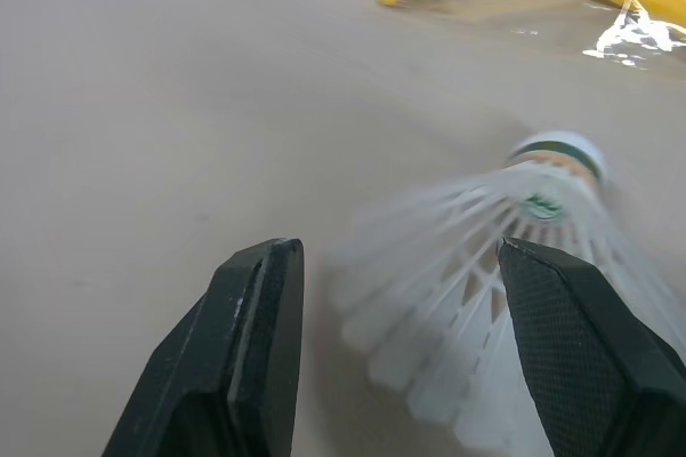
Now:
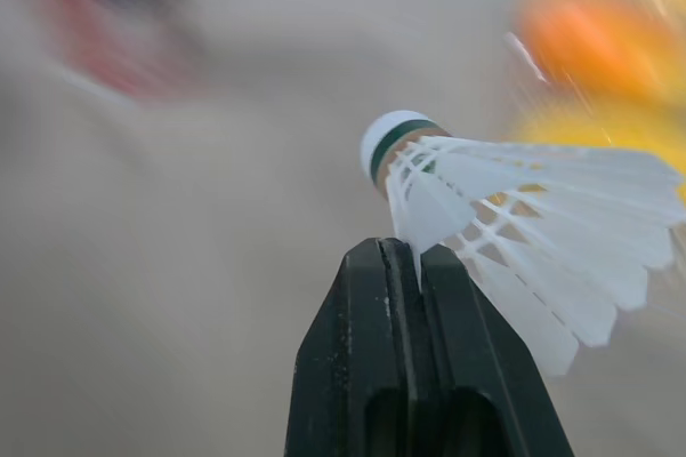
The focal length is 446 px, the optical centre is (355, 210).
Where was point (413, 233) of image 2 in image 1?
moved
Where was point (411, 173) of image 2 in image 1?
moved
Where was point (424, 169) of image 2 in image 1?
moved
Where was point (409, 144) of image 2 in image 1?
moved
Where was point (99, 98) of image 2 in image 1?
out of view
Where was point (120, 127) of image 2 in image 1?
out of view
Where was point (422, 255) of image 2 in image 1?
on the gripper
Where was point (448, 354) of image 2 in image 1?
on the gripper
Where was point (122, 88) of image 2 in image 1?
out of view
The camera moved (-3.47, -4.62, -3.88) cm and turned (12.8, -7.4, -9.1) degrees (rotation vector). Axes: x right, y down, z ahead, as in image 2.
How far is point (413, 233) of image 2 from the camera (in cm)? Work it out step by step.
Same point in image 1: it moved, so can't triangulate
Depth ≈ 9.0 cm
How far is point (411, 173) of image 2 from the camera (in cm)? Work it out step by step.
Same point in image 1: it moved, so can't triangulate
Depth ≈ 10.7 cm
